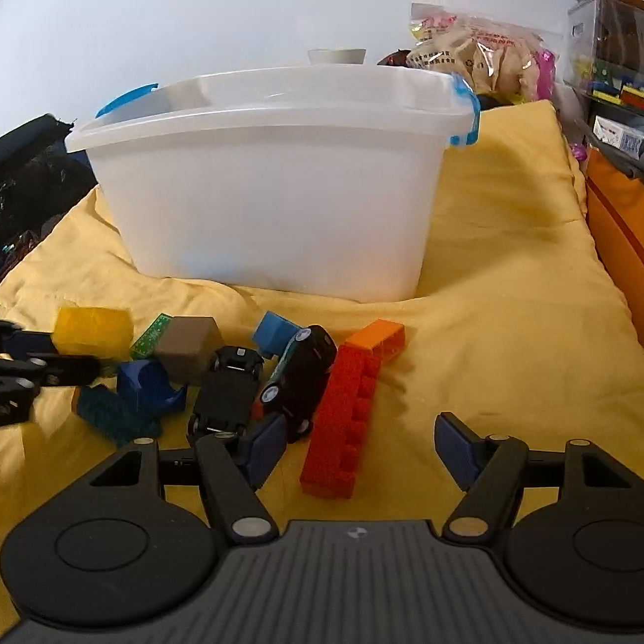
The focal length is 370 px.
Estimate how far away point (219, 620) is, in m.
0.034
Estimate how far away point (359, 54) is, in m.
0.494
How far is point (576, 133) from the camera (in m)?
0.507
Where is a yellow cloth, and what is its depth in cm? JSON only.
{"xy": [515, 322], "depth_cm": 23.1}
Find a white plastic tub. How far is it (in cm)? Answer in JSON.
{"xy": [278, 197], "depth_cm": 20.1}
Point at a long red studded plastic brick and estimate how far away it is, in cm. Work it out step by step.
Location: (345, 421)
Edge pixels: (316, 417), (366, 428)
Span in pixels = sqrt((366 - 316)^2 + (428 - 417)^2) = 51 px
Actual span ≈ 2.4 cm
Depth = focal length * actual span / span in pixels = 370 * 2.4 / 51 = 17.4 cm
